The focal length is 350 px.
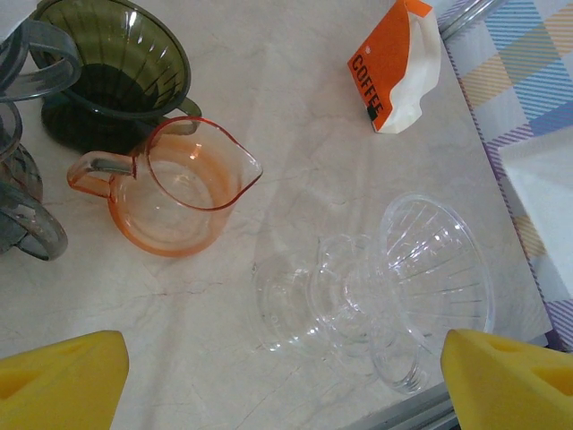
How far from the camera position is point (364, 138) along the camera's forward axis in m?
0.512

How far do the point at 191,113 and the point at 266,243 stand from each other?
0.149 meters

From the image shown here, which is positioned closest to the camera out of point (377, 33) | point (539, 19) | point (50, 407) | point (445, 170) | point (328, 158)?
point (50, 407)

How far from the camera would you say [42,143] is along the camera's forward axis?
0.908 feet

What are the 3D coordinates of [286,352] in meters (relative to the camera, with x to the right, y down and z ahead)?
(0.005, 0.129, 0.331)

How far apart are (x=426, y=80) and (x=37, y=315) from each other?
50.1 centimetres

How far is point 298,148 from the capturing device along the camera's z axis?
1.415 ft

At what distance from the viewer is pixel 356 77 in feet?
1.774

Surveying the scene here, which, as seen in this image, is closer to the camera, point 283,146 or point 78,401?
point 78,401

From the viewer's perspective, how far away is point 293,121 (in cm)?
44.3

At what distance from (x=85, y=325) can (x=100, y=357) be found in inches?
8.05

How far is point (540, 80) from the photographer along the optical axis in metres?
0.696

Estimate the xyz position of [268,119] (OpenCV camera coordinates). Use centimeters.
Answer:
(-1.5, -11.5, 42.0)

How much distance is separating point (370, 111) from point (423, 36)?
0.120 meters

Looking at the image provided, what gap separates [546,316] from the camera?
2.080ft

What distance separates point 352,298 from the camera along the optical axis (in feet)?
1.303

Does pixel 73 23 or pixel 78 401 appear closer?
pixel 78 401
